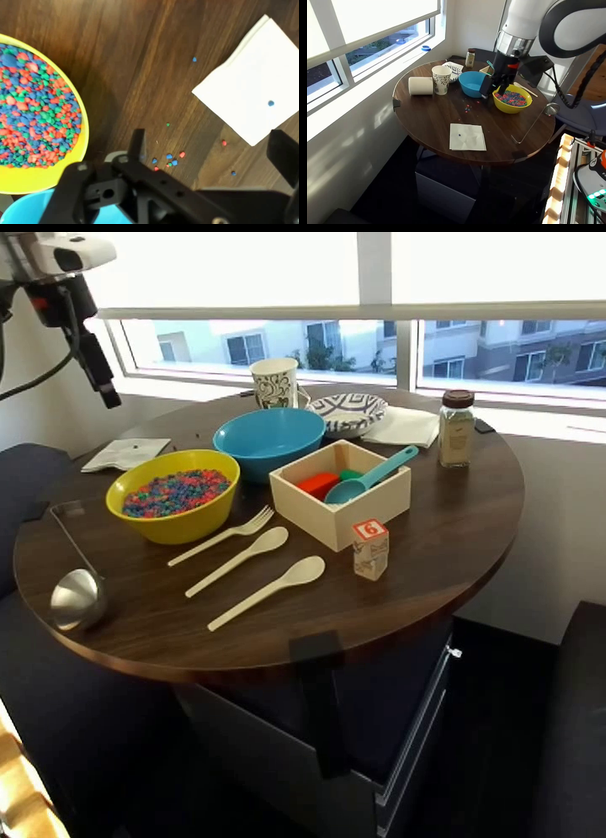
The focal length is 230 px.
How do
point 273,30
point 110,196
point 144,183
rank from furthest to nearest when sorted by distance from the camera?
1. point 273,30
2. point 110,196
3. point 144,183

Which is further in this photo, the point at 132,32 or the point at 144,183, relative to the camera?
the point at 132,32

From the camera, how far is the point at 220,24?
0.832 feet

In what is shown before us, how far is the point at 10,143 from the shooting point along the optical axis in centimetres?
28.1

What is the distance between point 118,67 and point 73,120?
8.1 centimetres

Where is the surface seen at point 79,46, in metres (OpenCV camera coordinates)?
(-0.080, -0.075, 0.267)

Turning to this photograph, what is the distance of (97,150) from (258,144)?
22.4 cm

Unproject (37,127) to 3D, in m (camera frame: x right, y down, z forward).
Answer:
(-0.122, 0.017, 0.256)

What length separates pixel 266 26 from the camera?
0.815ft

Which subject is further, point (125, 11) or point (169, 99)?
point (169, 99)

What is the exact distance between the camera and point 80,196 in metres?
0.09

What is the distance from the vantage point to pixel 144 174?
97 mm

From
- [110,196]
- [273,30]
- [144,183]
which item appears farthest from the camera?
[273,30]

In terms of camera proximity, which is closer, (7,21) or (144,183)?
(144,183)

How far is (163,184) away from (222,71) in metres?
0.21

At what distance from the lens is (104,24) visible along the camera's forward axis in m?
0.26

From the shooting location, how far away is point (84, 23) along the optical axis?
0.845ft

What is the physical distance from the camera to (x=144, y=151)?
0.477 ft

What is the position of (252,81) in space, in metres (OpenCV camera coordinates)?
(0.127, -0.038, 0.274)

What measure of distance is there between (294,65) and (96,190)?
270 mm

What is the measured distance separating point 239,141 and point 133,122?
0.15 meters

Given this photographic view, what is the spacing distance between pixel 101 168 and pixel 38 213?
285mm

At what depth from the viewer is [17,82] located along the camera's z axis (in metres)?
0.24
